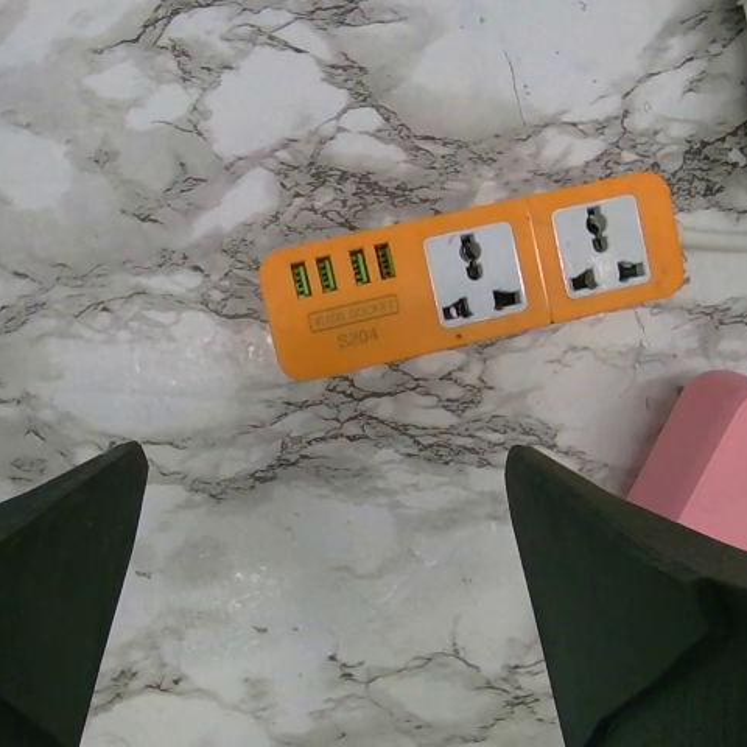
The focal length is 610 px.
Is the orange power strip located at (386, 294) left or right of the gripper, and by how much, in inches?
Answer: right 0.8
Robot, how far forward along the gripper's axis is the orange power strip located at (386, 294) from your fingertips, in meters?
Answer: 0.087
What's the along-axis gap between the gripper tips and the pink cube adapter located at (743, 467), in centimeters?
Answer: 3.6
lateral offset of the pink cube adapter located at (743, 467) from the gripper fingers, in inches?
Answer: right 5.9
